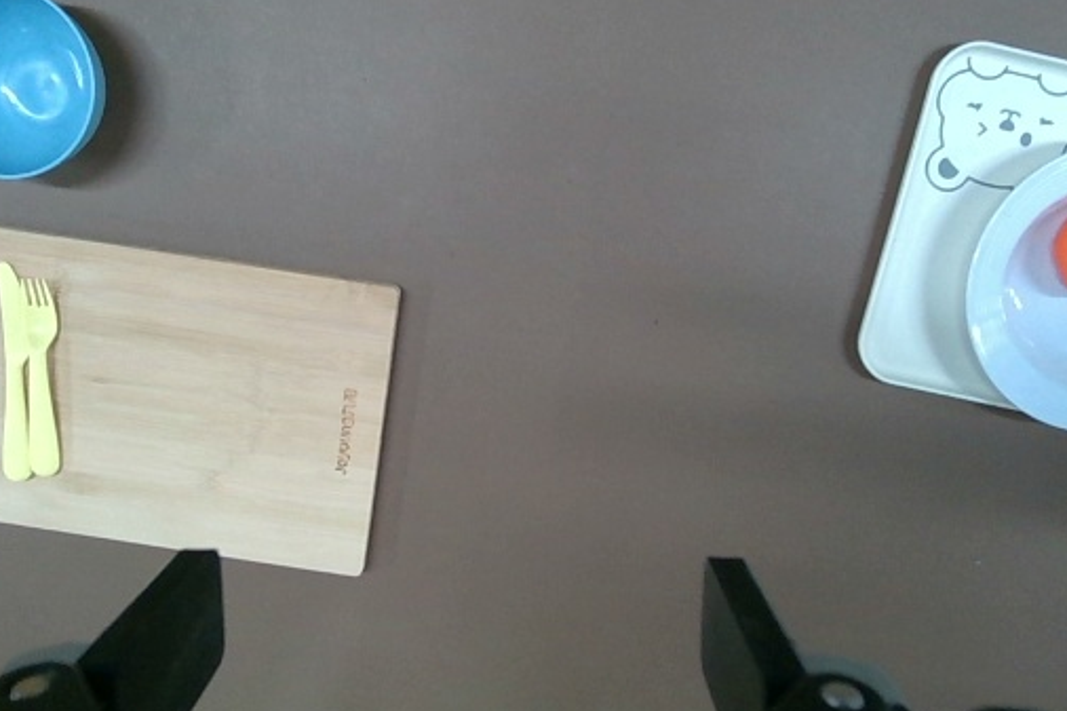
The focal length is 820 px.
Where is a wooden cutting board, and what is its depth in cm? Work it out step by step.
Location: (220, 389)
Edges: (146, 543), (189, 259)
Size in the image = sqrt((189 - 146)^2 + (543 - 259)^2) = 287 px
True size ≈ 23.5 cm
Distance = focal length * true size / size in the image = 820 * 23.5 / 287 = 67.1 cm
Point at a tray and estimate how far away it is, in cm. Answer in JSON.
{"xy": [1006, 110], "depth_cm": 61.7}
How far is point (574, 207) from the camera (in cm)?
62.9
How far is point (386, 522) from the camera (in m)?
0.67
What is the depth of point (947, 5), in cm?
60.8
